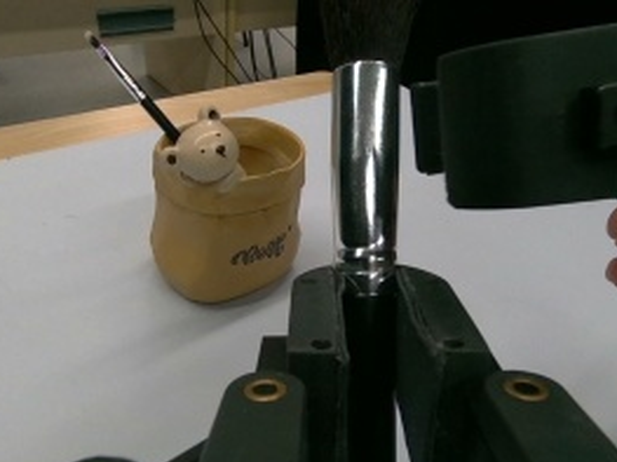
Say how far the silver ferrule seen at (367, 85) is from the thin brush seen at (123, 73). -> Roughly 200 millimeters in a straight line.
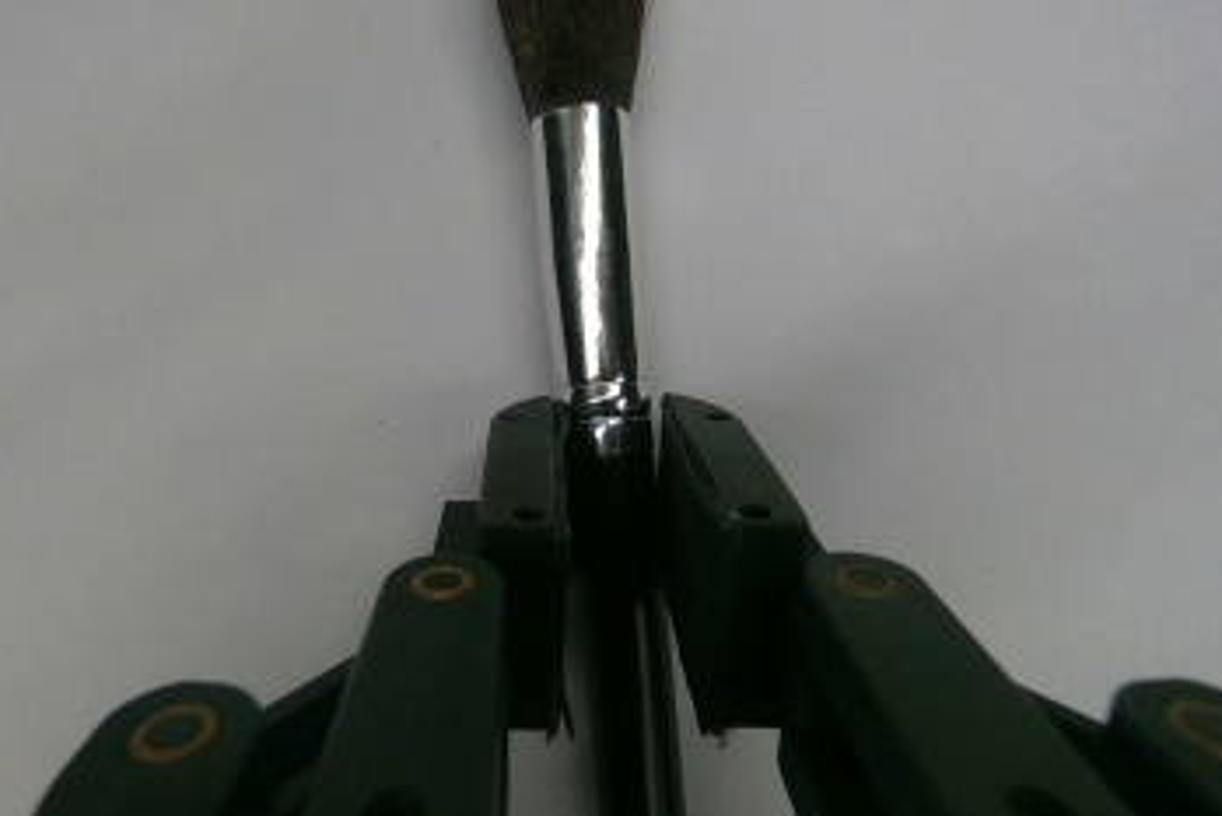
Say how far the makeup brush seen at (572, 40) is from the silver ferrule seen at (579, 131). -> Roughly 12 millimeters in a straight line.
